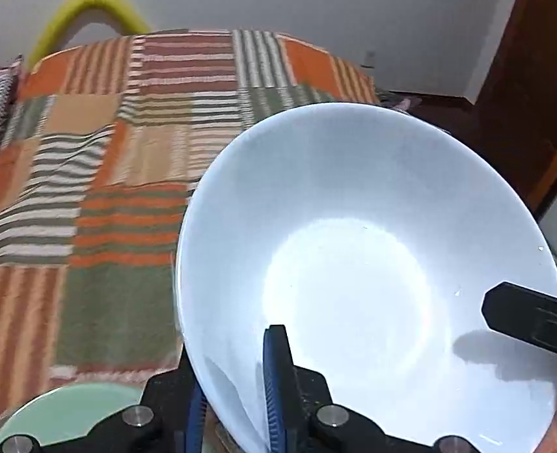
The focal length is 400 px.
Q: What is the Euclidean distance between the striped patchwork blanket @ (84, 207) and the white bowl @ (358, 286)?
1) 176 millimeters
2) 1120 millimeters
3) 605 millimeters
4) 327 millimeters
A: 4)
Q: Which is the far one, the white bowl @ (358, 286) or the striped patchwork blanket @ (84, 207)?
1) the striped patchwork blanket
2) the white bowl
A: 1)
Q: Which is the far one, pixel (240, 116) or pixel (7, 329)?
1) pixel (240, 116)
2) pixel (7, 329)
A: 1)
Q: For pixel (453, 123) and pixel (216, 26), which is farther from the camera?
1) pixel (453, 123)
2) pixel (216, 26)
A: 1)
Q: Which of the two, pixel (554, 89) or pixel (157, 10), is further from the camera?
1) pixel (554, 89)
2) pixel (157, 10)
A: 1)
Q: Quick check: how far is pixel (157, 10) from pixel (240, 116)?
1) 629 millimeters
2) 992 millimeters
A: 2)
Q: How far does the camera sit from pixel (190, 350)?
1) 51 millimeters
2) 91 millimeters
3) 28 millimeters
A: 2)
